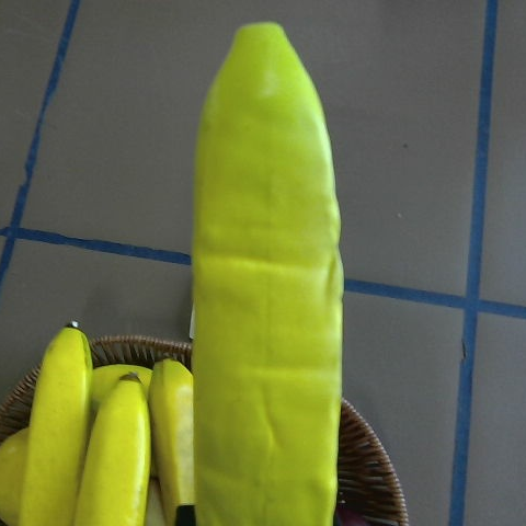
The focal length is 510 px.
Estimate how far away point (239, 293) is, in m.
0.106
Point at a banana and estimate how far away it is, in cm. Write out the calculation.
Location: (117, 459)
Edge pixels: (88, 447), (149, 456)
Size in pixels = √((149 - 88)² + (456 - 447)²) = 62 px
Physical size ≈ 3.9 cm
Distance = focal length · physical size / size in pixels = 510 · 3.9 / 62 = 32.1 cm
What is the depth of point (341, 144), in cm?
45.1
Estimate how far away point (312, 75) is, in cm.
46.8
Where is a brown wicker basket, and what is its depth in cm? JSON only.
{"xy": [368, 484], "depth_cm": 35.9}
